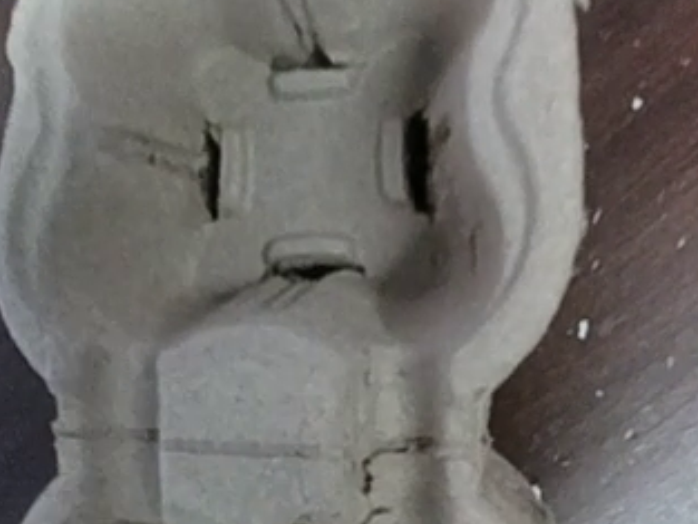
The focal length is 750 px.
**Kindly provide the distance between the spot at pixel (621, 206) and the spot at pixel (516, 458). Report lengths in mm. Number only.**
82

**How far off is the spot at pixel (237, 449) from whoever took this picture, in mm? Number only.**
111

**Does the gap between the lens and the spot at pixel (168, 469) exceed 200 millimeters? (yes/no)**
No

**the depth at the spot at pixel (516, 458), in mm? Number only.**
210

**how far away is the spot at pixel (23, 264) from the camera in this shot
Report lengths in mm. Number only.**
126

**How far off is the spot at pixel (621, 206) from whoever took this picture, in mm? Number only.**
213

**Relative to the camera, is the spot at pixel (585, 23) farther off than the spot at pixel (406, 268)? (yes/no)**
Yes

**How distant is the spot at pixel (168, 469) from the spot at pixel (585, 23), in mm? Number only.**
186

